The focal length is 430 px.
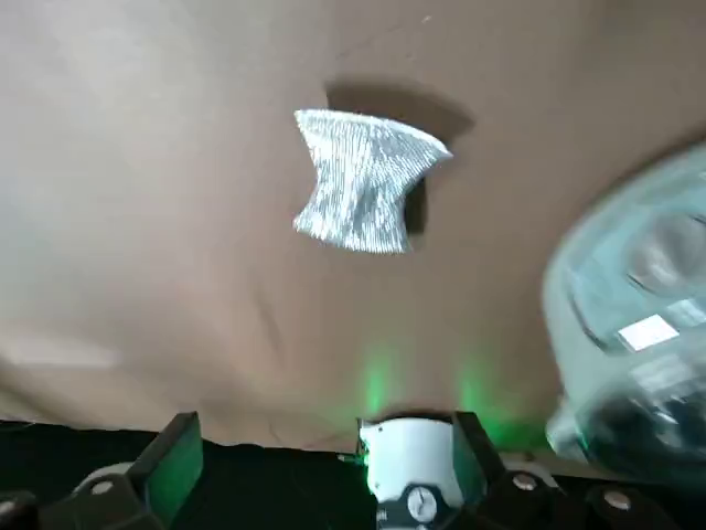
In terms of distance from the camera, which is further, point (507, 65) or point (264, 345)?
point (264, 345)

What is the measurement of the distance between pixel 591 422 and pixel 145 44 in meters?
0.34

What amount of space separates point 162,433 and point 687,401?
0.702 ft

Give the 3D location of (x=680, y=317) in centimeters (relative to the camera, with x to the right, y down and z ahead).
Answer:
(15.0, 2.3, 19.5)

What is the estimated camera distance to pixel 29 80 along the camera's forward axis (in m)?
0.27

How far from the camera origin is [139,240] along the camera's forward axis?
37.7 cm

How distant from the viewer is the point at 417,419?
2.035 feet

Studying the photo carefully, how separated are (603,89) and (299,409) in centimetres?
57.5

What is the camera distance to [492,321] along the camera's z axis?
0.42 m

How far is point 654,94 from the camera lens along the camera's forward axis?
0.23 meters

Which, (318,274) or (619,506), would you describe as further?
(318,274)

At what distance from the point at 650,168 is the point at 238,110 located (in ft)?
0.85

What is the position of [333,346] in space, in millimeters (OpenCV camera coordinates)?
(-24, 91, 490)

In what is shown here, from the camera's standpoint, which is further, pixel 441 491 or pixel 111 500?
pixel 441 491

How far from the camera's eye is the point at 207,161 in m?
0.30

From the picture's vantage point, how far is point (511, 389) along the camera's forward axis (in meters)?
0.53

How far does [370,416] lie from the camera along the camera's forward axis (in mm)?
649

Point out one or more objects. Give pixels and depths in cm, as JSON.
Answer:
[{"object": "sponge", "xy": [364, 183], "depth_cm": 27.5}]
